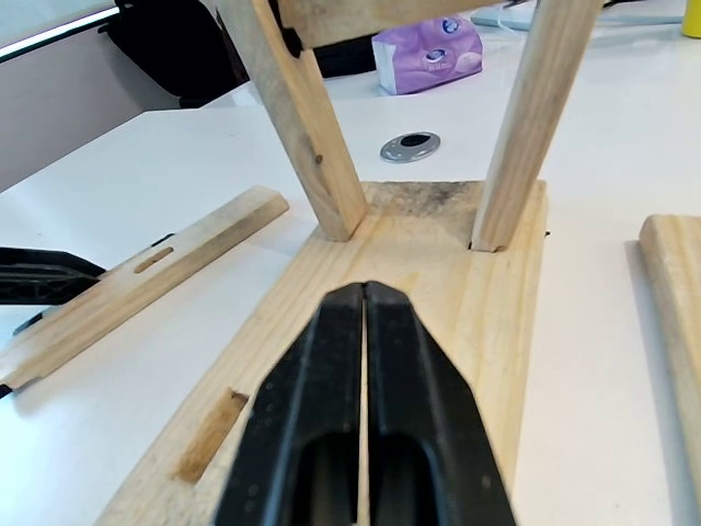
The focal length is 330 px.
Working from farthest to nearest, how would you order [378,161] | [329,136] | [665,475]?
[378,161]
[329,136]
[665,475]

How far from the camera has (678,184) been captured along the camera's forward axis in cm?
19.9

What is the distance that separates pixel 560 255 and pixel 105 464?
0.856 ft

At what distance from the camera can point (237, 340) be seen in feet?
0.56

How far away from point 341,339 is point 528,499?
9.2 cm

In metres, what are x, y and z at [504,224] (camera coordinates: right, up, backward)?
(0.071, 0.026, -0.159)

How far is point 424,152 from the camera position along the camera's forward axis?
306 millimetres

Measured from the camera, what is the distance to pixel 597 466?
11.0 centimetres

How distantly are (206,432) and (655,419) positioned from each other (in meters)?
0.17

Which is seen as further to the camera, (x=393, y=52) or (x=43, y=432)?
(x=393, y=52)

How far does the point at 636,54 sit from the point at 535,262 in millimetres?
382

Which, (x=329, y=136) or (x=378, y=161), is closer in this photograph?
(x=329, y=136)

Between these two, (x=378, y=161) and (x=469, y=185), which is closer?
(x=469, y=185)

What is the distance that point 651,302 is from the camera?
0.15 metres

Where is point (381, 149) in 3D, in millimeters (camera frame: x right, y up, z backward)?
(27, 130, -333)

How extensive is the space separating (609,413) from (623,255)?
9.0 cm

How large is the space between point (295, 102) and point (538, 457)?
0.597 feet

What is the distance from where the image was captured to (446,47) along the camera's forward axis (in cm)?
42.3

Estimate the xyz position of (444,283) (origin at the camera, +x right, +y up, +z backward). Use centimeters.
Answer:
(4.4, -0.2, -16.2)

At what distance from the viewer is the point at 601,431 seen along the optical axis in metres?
0.12

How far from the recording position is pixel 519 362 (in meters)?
0.12

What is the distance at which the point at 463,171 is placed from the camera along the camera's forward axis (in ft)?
0.89

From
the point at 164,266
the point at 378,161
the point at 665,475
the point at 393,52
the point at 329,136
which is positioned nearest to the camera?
the point at 665,475
